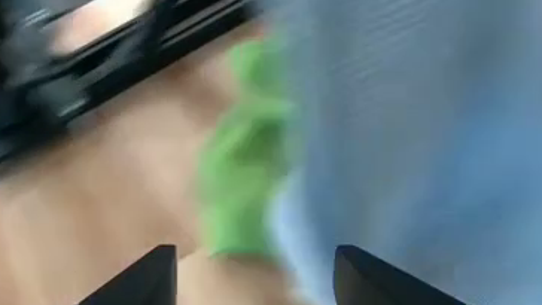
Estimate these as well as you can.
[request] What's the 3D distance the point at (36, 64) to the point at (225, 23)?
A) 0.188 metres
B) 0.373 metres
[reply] A
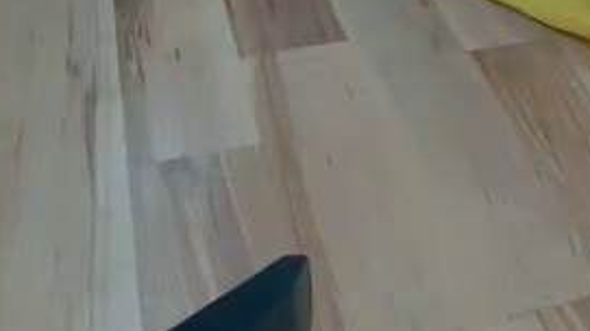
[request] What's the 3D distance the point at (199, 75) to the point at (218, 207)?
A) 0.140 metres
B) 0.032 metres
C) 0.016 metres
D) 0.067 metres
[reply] D
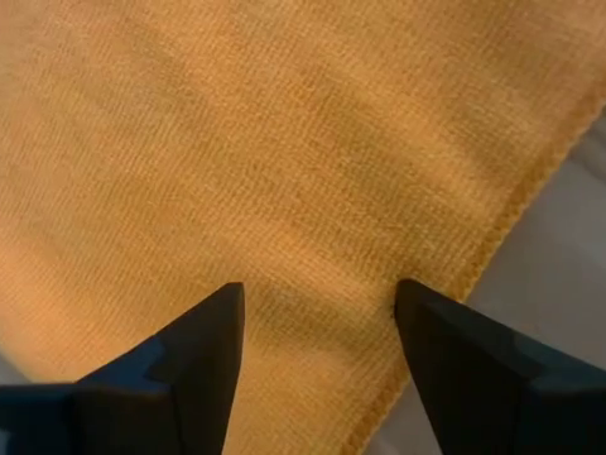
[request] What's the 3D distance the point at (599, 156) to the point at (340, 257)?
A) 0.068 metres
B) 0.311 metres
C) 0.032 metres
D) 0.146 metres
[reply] A
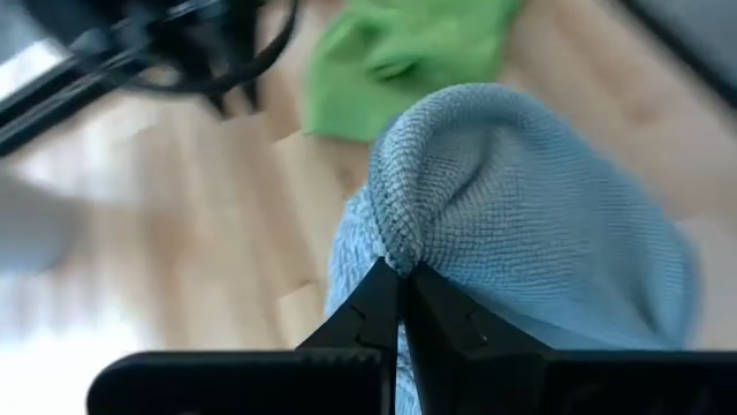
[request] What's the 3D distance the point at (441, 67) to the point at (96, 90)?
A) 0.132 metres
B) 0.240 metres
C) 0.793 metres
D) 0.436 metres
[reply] D
